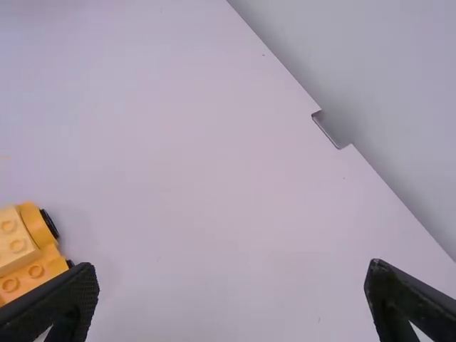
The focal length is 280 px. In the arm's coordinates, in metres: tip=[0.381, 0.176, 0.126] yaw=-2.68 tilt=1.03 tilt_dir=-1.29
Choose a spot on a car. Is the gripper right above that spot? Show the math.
Car: pixel (28, 249)
Where the gripper would land: (173, 316)
Error right in the image ≈ -0.109 m
Error up in the image ≈ 0.035 m
Image right, in the arm's axes = (cos(yaw), sin(yaw)) = (cos(-2.68), sin(-2.68)) = (-0.895, -0.445)
Image up, in the arm's axes = (-sin(yaw), cos(yaw)) = (0.445, -0.895)
Move = error right · image right + error up · image up = -0.109 · (-0.895, -0.445) + 0.035 · (0.445, -0.895) = (0.113, 0.017) m
New position = tip + move = (0.381, 0.176) + (0.113, 0.017) = (0.494, 0.193) m
Length of the move = √(0.113² + 0.017²) = 0.114 m
Lined up (within 0.02 m)? 0.114 ≥ 0.02, so no
